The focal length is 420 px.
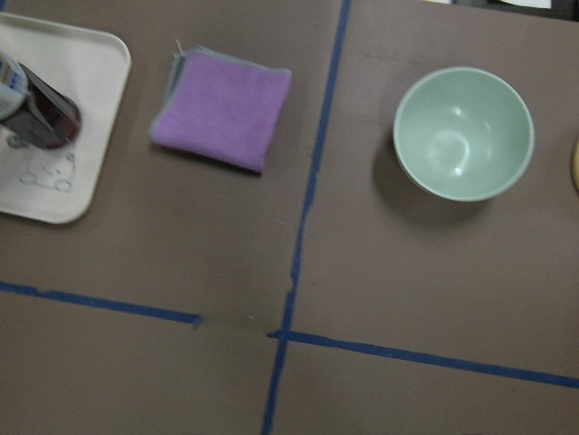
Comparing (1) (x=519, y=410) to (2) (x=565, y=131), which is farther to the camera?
(2) (x=565, y=131)

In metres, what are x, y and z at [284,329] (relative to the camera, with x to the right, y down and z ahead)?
(-0.006, 0.118, 0.437)

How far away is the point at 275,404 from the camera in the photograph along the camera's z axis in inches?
16.88

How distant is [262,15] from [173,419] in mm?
447

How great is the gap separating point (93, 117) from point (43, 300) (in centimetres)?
20.4

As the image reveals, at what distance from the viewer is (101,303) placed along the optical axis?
0.44 meters

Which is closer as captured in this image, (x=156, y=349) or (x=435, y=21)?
(x=156, y=349)

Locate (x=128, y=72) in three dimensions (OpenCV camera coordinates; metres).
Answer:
(-0.181, -0.160, 0.469)

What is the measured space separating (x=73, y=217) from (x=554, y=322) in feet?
1.71

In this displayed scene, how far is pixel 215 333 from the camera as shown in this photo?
437 millimetres

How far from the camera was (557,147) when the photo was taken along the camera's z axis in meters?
0.46

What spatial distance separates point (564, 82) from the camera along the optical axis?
18.34 inches

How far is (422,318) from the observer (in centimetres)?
43.8

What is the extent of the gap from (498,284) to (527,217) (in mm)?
79

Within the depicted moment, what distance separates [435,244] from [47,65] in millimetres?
474

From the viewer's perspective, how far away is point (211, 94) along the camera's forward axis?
450mm

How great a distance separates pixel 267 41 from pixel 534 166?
32.6cm

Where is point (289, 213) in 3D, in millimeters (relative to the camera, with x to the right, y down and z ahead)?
(-1, -3, 451)

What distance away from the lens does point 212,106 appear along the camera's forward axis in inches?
17.63

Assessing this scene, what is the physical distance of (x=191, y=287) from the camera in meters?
0.44

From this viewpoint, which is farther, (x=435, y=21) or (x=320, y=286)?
(x=435, y=21)
